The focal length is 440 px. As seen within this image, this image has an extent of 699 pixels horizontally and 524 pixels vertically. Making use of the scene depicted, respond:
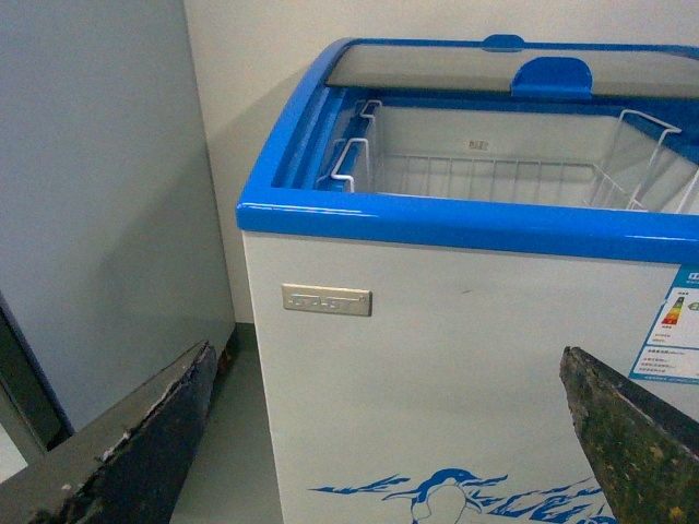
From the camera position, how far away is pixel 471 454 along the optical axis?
0.428 m

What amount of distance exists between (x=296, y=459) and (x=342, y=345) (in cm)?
17.8

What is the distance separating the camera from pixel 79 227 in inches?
22.92

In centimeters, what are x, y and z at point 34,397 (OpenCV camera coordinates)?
(-39.4, 16.2, 54.0)

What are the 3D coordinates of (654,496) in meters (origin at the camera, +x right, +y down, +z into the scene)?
(0.053, 0.039, 0.074)

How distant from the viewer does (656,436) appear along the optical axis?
2.89 inches

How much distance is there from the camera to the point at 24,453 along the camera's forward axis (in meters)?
0.568

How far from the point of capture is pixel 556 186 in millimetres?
811

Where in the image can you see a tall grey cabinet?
(87, 197)

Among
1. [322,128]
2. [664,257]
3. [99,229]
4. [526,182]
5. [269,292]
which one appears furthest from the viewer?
[526,182]

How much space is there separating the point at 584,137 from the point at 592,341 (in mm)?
548

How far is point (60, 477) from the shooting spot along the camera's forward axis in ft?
0.197

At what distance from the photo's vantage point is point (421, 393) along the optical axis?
1.284ft

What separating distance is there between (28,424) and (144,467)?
613 mm

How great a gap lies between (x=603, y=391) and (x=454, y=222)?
0.220 meters

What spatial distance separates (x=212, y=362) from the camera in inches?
3.95

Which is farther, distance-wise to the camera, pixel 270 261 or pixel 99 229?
pixel 99 229

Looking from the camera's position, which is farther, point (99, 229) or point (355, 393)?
point (99, 229)
